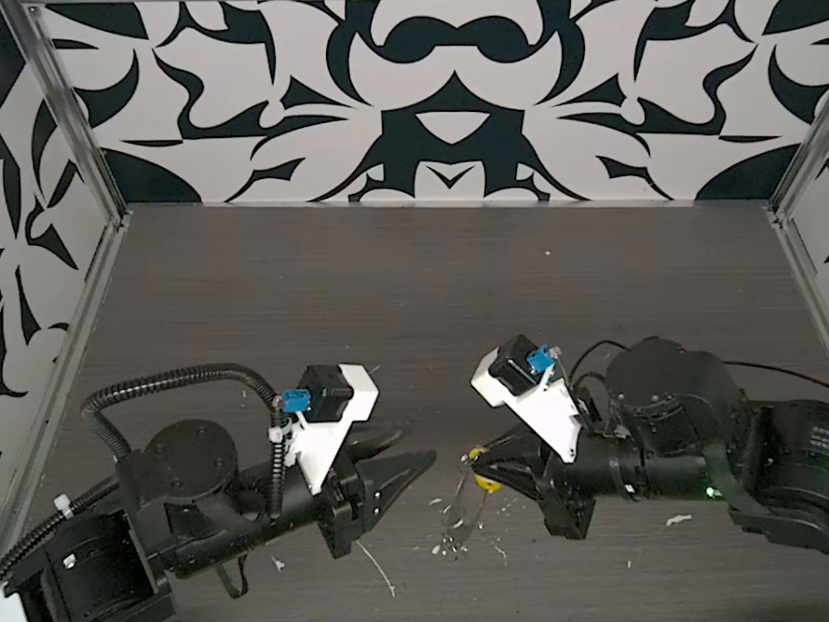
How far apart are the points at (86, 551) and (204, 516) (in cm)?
9.0
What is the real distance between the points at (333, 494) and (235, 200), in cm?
86.3
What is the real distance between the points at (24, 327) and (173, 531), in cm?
69.3
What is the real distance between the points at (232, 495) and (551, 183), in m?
0.928
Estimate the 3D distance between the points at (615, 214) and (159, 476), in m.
0.976
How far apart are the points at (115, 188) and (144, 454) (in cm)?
92.4
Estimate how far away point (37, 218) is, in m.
1.039
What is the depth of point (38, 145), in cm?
104.8
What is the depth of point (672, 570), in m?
0.844
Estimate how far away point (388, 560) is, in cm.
85.1
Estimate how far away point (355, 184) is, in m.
1.239
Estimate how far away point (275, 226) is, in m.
1.221
